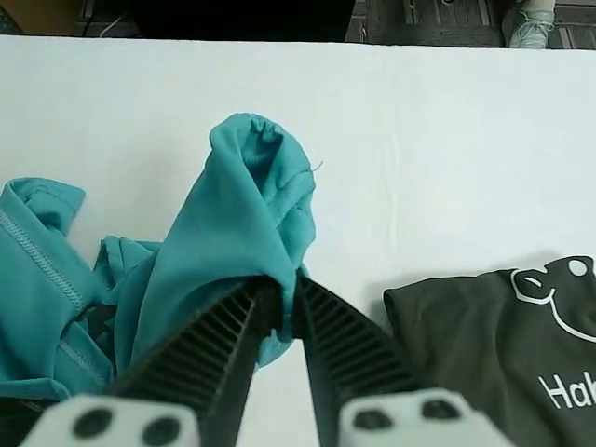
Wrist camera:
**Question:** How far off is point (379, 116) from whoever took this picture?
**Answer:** Roughly 33 cm.

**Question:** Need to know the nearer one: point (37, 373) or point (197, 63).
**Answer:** Point (37, 373).

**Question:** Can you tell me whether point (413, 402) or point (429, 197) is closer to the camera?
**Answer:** Point (413, 402).

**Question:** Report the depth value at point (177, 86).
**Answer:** Roughly 34 cm.

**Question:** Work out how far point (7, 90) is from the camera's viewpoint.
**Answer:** Roughly 33 cm.

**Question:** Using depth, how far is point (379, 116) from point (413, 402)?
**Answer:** Roughly 28 cm.

